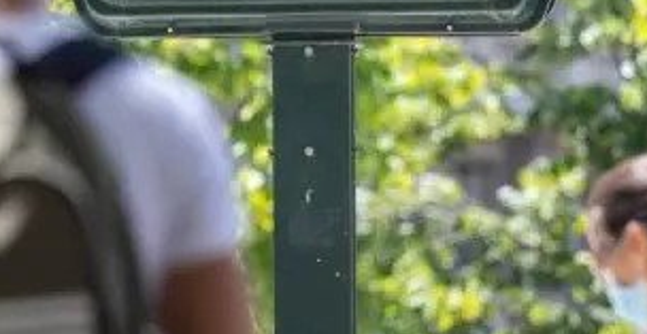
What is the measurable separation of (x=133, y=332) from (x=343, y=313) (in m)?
6.41

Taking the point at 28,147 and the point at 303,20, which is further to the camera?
the point at 303,20

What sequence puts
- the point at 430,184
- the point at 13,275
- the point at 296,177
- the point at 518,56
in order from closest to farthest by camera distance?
the point at 13,275
the point at 296,177
the point at 430,184
the point at 518,56

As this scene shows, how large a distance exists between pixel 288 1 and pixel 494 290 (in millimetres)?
40797

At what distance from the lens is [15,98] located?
7.71 m

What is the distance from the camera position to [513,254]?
55.9m

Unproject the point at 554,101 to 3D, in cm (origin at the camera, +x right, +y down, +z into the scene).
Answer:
(167, -48, 5825)

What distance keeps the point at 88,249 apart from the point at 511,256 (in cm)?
4857

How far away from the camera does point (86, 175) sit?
7.63 metres

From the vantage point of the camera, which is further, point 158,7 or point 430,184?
point 430,184

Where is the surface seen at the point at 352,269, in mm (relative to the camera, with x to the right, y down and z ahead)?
(50, 179, 14144)

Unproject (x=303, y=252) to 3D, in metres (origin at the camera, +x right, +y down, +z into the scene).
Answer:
(-0.04, 0.15, 14.10)

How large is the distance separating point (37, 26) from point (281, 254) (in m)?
6.19

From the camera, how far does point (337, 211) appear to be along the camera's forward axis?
14136mm

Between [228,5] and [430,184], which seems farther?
[430,184]

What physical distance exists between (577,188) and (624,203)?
41474mm

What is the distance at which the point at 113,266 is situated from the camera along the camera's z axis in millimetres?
7625

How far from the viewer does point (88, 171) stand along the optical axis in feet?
25.1

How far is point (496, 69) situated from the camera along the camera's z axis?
55.7 meters

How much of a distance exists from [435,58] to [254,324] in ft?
121

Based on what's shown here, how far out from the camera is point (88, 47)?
7.86 metres

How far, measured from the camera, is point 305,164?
46.7 feet

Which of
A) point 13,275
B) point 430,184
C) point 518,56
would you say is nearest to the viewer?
point 13,275
